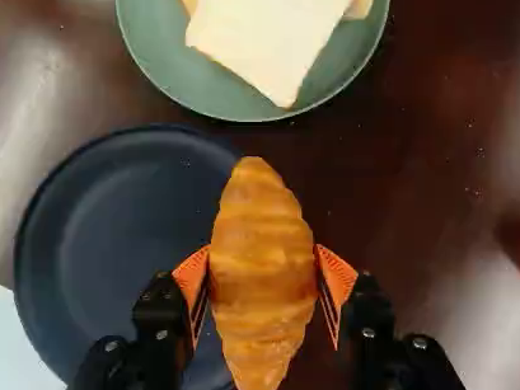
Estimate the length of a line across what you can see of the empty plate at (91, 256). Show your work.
Physical span ≈ 23.5 cm
Edges: (29, 338), (188, 130)
Apparent span = sqrt((188 - 29)^2 + (338 - 130)^2) = 262 px
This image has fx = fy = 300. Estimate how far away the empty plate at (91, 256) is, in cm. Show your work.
Distance from the camera = focal length * physical span / apparent span = 300 * 23.5 / 262 = 26.9 cm
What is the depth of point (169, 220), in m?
0.29
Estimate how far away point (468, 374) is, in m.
0.28
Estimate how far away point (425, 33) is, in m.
0.29
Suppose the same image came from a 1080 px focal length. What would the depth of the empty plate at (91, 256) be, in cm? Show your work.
Distance from the camera = focal length * physical span / apparent span = 1080 * 23.5 / 262 = 96.9 cm
